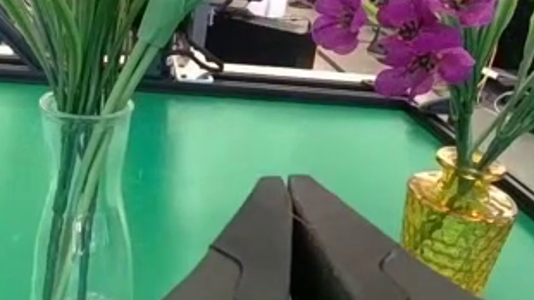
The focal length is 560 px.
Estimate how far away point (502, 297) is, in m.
0.399
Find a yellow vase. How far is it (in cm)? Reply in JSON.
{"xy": [460, 212], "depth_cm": 36.7}
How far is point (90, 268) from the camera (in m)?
0.288
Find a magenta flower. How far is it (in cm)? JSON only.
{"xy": [341, 19], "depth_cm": 24.9}
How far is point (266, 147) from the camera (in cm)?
60.9
